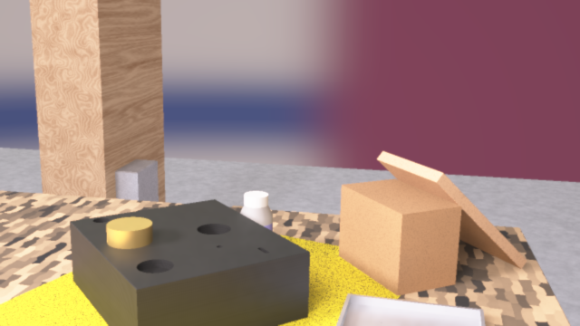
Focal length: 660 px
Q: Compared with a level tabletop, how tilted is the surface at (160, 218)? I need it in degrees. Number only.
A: 0
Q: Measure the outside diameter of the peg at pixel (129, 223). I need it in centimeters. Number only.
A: 4.7
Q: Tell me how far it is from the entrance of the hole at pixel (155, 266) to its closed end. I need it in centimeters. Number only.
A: 0.9
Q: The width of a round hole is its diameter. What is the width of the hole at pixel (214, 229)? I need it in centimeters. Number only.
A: 3.8
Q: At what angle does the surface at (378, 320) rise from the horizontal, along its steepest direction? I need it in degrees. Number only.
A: 0
